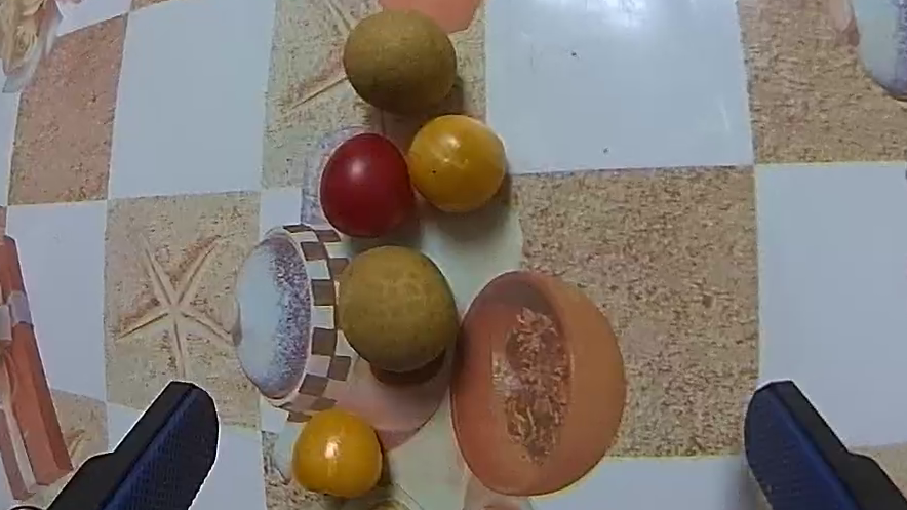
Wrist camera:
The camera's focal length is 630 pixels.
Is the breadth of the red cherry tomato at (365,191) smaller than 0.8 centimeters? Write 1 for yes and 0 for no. 0
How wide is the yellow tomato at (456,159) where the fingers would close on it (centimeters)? roughly 2.2 centimeters
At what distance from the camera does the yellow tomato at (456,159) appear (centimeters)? 13.5 centimeters, roughly.
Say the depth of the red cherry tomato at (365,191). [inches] 5.5 inches, roughly.
